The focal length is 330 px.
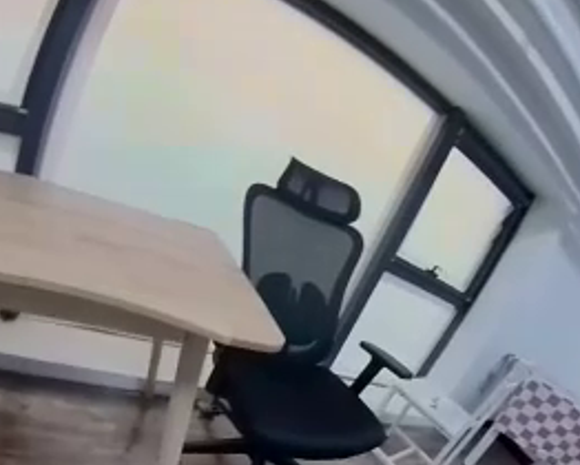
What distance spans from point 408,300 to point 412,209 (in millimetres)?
558

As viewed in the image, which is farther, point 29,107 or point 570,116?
point 570,116

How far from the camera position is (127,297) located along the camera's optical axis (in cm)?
45.2

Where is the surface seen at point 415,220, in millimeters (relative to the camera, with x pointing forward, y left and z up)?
(1760, -654, 87)

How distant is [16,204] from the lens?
26.52 inches

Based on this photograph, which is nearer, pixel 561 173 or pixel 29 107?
pixel 29 107

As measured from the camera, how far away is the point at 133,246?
0.69 meters

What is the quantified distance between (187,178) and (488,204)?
5.599 ft

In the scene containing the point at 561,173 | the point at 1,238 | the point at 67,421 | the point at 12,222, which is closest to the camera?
the point at 1,238

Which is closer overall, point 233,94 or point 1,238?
point 1,238

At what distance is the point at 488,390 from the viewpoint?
1.97 meters

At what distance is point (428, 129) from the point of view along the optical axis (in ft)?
5.66

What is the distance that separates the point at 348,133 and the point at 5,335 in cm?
170.8

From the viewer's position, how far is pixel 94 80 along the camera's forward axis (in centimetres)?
121.7

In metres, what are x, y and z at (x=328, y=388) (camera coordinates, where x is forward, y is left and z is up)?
(0.991, -0.128, -0.498)

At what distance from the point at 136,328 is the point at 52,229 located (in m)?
0.31

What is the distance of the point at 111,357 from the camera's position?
1.24 m

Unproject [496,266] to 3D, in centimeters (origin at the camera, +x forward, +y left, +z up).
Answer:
(201.6, -135.3, -14.7)

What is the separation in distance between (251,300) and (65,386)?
0.98 meters

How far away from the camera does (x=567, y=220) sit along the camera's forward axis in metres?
1.82

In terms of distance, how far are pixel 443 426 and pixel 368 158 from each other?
4.174 feet

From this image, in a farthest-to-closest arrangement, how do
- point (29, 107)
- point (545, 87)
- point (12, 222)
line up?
point (545, 87), point (29, 107), point (12, 222)

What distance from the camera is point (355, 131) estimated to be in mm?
1605
